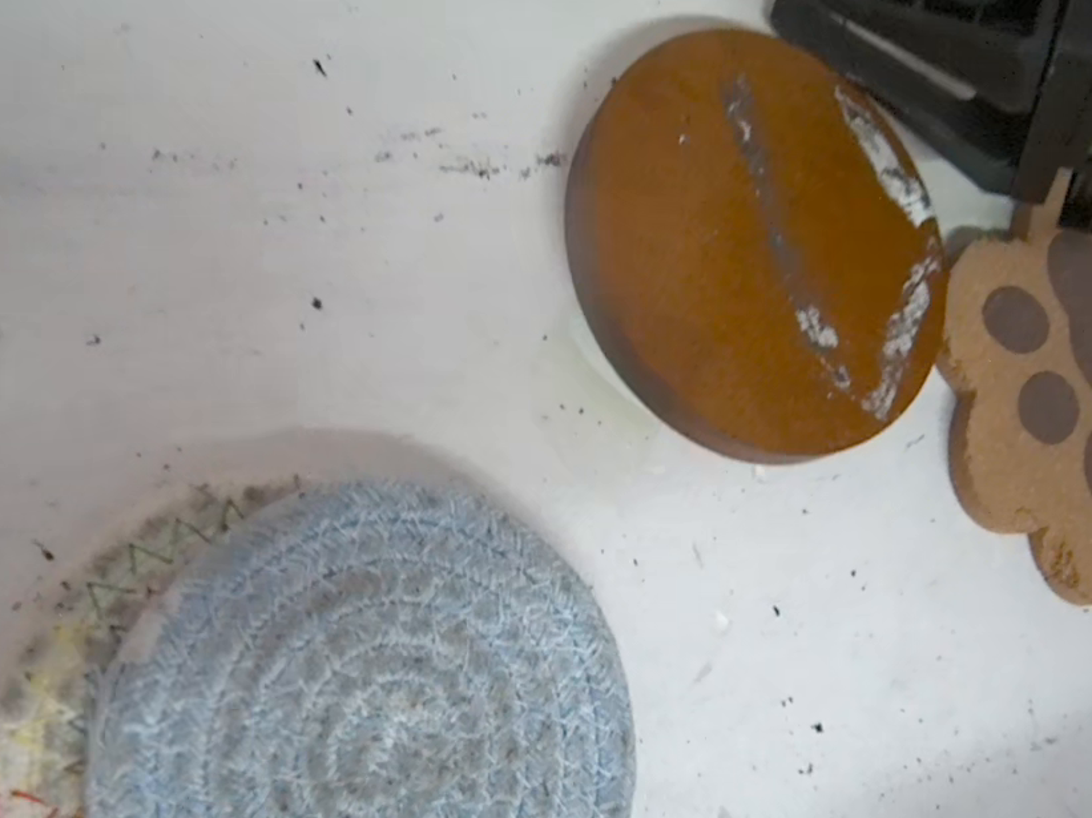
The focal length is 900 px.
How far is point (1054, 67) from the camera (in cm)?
19.0
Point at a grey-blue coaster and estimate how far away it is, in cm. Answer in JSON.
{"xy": [359, 746], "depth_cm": 17.2}
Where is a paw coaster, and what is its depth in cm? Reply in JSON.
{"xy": [1087, 331], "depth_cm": 27.4}
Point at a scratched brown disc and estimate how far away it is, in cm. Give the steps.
Location: (749, 209)
Edge pixels: (682, 37), (822, 454)
Apparent size = sqrt((822 - 682)^2 + (454 - 37)^2) = 440 px
Real size: about 10.8 cm
Distance = focal length * real size / apparent size = 900 * 10.8 / 440 = 22.1 cm
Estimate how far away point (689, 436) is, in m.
0.223
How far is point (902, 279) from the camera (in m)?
0.246
